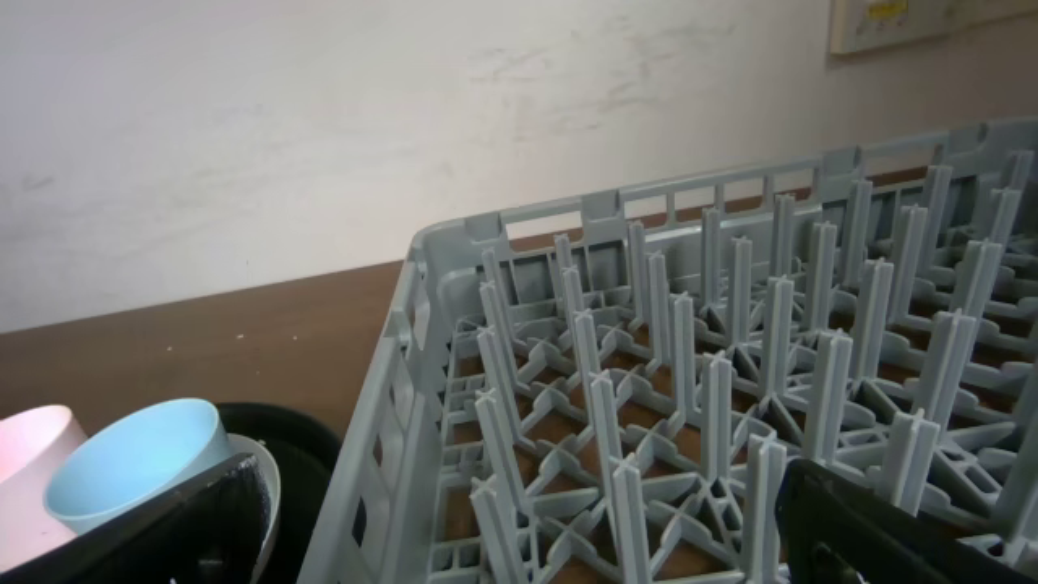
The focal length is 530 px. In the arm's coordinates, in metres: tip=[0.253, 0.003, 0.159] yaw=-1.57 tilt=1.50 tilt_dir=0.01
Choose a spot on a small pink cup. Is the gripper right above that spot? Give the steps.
Small pink cup: at (41, 432)
Going straight down, the gripper lands: below the picture
Offset right in the picture ≈ -0.295 m
Offset up in the picture ≈ 0.154 m
Picture right, in the arm's axes = (cos(yaw), sin(yaw)) = (cos(-1.57), sin(-1.57)) = (0.001, -1.000)
Picture up, in the arm's axes = (-sin(yaw), cos(yaw)) = (1.000, 0.001)
Move = offset right × picture right + offset up × picture up = -0.295 × (0.001, -1.000) + 0.154 × (1.000, 0.001) = (0.154, 0.295) m
Goal = tip + move = (0.253, 0.003) + (0.154, 0.295) = (0.407, 0.298) m
Length of the move = √(0.154² + 0.295²) = 0.333 m
Lined up (within 0.02 m)? 0.333 ≥ 0.02, so no
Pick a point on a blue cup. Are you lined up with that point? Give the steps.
Blue cup: at (164, 443)
Going straight down, the gripper lands: below the picture
Offset right in the picture ≈ -0.215 m
Offset up in the picture ≈ 0.141 m
Picture right, in the arm's axes = (cos(yaw), sin(yaw)) = (cos(-1.57), sin(-1.57)) = (0.001, -1.000)
Picture up, in the arm's axes = (-sin(yaw), cos(yaw)) = (1.000, 0.001)
Move = offset right × picture right + offset up × picture up = -0.215 × (0.001, -1.000) + 0.141 × (1.000, 0.001) = (0.141, 0.215) m
Goal = tip + move = (0.253, 0.003) + (0.141, 0.215) = (0.394, 0.218) m
Length of the move = √(0.141² + 0.215²) = 0.257 m
Lined up (within 0.02 m)? 0.257 ≥ 0.02, so no
